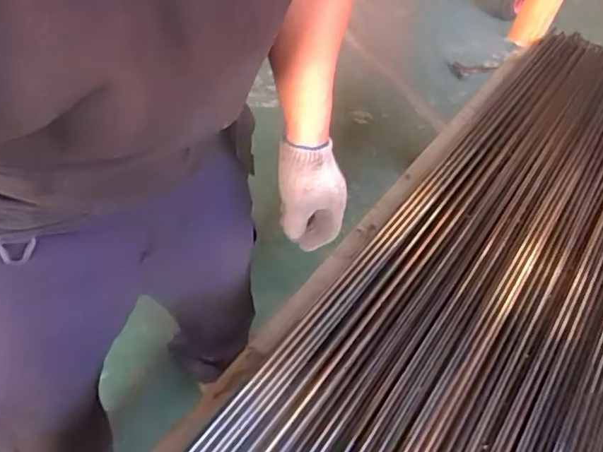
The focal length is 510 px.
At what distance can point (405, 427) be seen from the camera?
660 mm

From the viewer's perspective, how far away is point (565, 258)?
85.2cm

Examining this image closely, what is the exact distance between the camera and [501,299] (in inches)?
30.93

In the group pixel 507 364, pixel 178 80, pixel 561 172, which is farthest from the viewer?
pixel 561 172

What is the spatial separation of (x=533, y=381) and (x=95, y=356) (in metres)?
0.589

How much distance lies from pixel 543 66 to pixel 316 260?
0.882 m

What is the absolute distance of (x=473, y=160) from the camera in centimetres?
101.6

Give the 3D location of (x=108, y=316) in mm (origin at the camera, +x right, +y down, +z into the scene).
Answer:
(-239, 111, 649)

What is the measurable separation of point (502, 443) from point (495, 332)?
153 millimetres

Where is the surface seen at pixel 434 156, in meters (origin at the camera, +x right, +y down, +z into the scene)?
(0.272, -0.144, 1.023)

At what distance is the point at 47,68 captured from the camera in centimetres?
22.9

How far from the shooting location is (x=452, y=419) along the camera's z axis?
676mm

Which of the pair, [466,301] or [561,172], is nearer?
[466,301]

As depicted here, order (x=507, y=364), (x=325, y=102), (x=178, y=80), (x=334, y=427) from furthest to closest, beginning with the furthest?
1. (x=507, y=364)
2. (x=334, y=427)
3. (x=325, y=102)
4. (x=178, y=80)

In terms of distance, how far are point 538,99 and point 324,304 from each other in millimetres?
791

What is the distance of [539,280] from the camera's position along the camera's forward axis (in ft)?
2.678

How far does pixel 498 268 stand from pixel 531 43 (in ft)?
2.560

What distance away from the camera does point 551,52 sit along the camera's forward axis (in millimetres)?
1295

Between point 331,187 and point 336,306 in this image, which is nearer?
point 331,187

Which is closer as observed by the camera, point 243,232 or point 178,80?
point 178,80

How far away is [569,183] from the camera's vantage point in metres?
0.974

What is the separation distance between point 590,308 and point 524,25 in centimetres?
83.6

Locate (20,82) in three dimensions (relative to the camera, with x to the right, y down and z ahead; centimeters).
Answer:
(-12.9, -6.6, 23.2)
